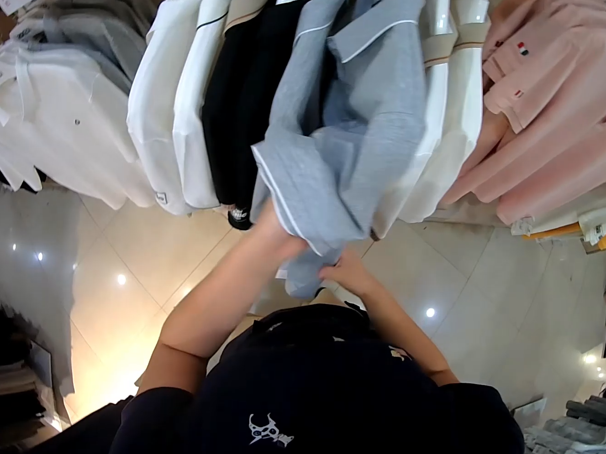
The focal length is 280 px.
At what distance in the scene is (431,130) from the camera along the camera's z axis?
1.028 feet

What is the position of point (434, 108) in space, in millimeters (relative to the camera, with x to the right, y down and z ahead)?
(164, -143, 297)

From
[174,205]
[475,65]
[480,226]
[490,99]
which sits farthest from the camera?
[480,226]

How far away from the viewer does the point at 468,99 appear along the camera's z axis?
0.923 feet

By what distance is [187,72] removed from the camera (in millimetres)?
279

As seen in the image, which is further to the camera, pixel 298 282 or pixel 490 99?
pixel 298 282

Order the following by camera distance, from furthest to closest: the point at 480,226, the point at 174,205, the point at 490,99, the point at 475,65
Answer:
the point at 480,226 → the point at 174,205 → the point at 490,99 → the point at 475,65

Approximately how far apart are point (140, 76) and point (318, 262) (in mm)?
378

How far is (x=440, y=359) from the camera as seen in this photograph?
0.372 m

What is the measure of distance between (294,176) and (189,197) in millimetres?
292

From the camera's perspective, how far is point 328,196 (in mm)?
251

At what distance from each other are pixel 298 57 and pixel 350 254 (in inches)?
11.29

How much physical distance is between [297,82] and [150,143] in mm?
218

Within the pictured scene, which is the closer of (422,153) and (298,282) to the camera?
(422,153)

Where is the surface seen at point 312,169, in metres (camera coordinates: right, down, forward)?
(0.009, -0.052, 0.248)

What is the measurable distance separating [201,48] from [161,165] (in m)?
0.192

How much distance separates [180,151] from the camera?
0.354 metres

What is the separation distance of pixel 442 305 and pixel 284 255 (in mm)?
1414

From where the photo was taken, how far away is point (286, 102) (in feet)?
0.942

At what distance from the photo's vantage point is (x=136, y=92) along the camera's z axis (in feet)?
0.910

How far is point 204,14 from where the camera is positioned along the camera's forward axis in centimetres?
25.9

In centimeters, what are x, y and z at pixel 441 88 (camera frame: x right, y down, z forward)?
(17.4, -16.7, 28.6)

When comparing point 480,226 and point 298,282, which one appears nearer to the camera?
point 298,282
